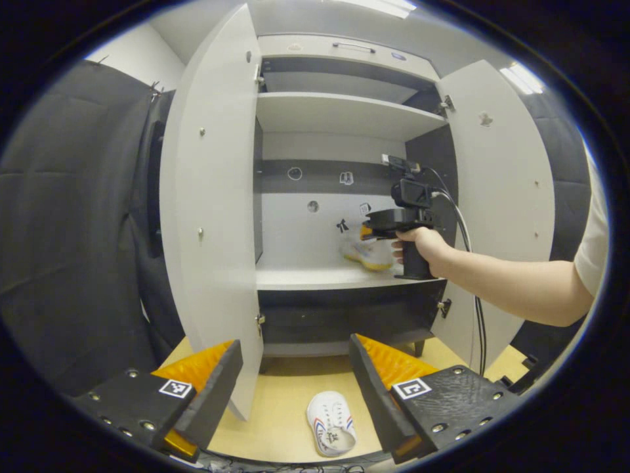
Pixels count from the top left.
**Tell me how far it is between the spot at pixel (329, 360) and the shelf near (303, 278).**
~338 mm

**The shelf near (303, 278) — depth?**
~412 mm

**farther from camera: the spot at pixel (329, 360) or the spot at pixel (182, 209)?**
The spot at pixel (329, 360)

